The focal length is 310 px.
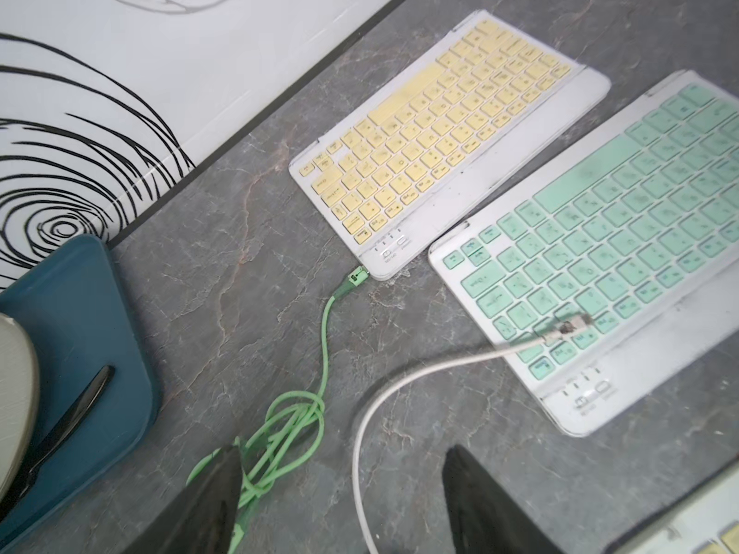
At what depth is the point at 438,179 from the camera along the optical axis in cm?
26.7

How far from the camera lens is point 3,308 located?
0.289 m

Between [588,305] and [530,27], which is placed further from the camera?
[530,27]

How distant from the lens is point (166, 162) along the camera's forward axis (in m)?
0.328

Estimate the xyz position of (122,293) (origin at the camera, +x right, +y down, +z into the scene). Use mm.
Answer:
(-230, 15, 269)

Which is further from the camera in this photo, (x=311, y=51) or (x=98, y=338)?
(x=311, y=51)

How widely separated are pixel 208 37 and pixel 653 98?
383 mm

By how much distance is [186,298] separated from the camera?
271mm

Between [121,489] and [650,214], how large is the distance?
435 millimetres

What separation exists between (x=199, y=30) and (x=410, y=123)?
0.212m

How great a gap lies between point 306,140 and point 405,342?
0.212 meters

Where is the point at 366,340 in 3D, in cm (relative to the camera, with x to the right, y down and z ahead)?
(-0.3, 4.6, 23.6)

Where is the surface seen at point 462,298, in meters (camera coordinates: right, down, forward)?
(0.067, 0.015, 0.233)

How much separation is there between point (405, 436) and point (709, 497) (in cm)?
16.1

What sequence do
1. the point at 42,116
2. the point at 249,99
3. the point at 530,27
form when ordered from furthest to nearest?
1. the point at 249,99
2. the point at 530,27
3. the point at 42,116

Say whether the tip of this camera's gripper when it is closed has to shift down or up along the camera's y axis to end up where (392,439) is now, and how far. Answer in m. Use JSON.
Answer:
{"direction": "down", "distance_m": 0.053}

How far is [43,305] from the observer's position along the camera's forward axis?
11.27 inches

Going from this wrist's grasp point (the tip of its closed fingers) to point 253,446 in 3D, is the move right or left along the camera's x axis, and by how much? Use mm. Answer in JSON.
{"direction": "left", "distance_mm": 78}

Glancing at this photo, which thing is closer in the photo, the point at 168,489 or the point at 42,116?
the point at 168,489

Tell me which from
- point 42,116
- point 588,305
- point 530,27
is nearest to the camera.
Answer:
point 588,305

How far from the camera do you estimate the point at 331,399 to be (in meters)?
0.226

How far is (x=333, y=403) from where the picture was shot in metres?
0.225

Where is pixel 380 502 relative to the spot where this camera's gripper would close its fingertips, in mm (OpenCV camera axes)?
(14, 86, 107)

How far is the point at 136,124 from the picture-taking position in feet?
0.951

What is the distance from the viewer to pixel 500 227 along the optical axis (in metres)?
0.245

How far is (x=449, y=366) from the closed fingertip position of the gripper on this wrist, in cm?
13.1

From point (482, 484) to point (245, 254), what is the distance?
254 mm
